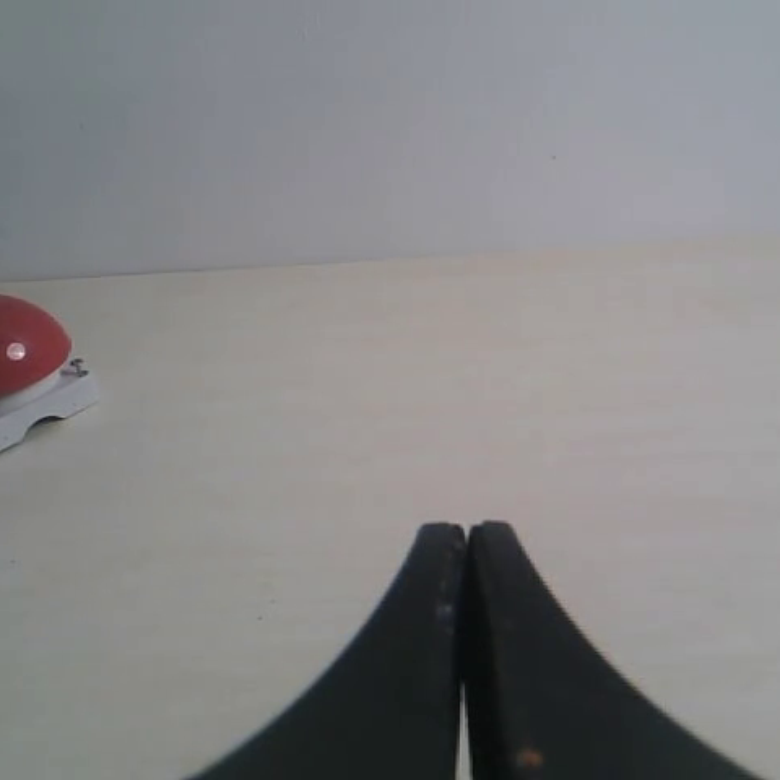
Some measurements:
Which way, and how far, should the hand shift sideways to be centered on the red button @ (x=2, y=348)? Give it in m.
left: 0.260 meters
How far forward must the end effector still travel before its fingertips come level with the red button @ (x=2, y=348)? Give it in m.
0.340 meters
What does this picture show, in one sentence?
It shows a robot's dark gripper fingers over a mostly empty pale surface, with a red dome on a white base partly visible at the left.
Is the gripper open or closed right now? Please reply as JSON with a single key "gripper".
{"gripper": "closed"}
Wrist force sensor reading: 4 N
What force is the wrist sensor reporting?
The wrist force sensor is reporting 4 N.
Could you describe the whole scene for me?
A pale, wood-like surface stretches back to a plain light grey wall. At the left edge, partly cut off, is a red dome on a white base, and two dark gripper fingers reach in from the bottom. The rest of the surface is mostly bare apart from a few tiny specks.
